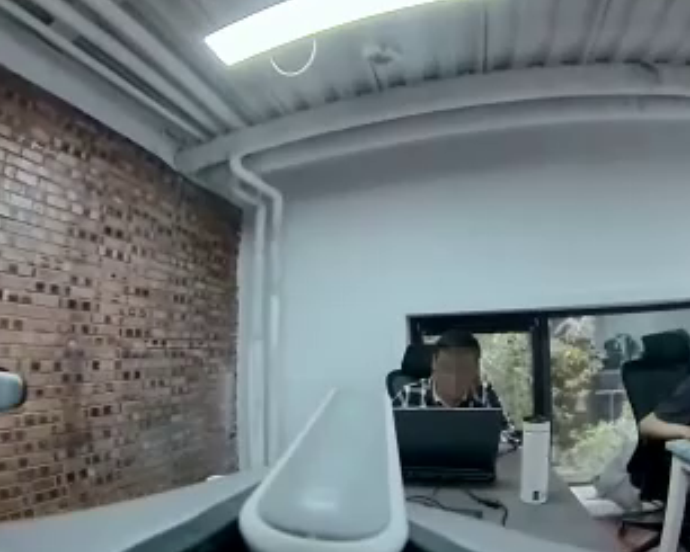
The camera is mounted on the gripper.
Checking: how far is the spot at pixel x=195, y=68 from my camera right now? Reply in plain English.
I'd estimate 6.4 feet.
Could you estimate how far the spot at pixel x=158, y=357 is from the camera? Reply in plain English.
Its depth is about 6.0 feet.
Can you estimate how far the spot at pixel x=634, y=350 is from the spot at pixel x=158, y=357? Reply in plain English.
About 10.1 feet, straight-line.
I want to know how far the spot at pixel x=445, y=102 is from the camera. Reply in plain English.
5.6 feet or so.
What's the range from the camera to the spot at pixel x=294, y=88? Reply in plain English.
7.4 feet.
Identify whichever of the spot at pixel x=582, y=86 and the spot at pixel x=637, y=334 lies farther from the camera. Reply in plain English.
The spot at pixel x=637, y=334, by depth.
